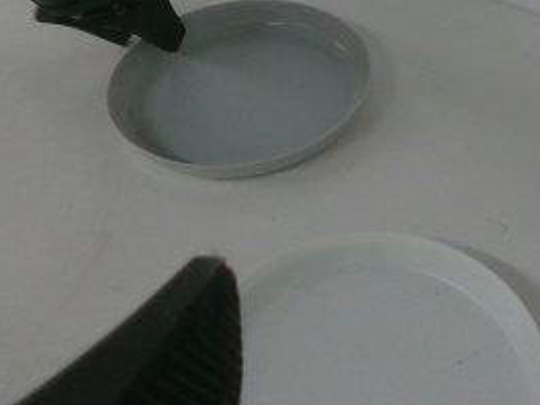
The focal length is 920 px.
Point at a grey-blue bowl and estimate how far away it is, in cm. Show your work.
Position in the image: (240, 88)
Edges: (109, 90), (371, 90)
Size in the image = 371 − 109 = 262 px
True size ≈ 18.2 cm
Depth = focal length × true size ÷ size in the image = 920 × 18.2 ÷ 262 = 63.9 cm
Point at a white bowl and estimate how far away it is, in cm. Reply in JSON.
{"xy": [385, 338], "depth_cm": 51.2}
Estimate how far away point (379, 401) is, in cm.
48.5
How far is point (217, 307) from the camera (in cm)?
10.3
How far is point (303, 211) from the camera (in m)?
0.58
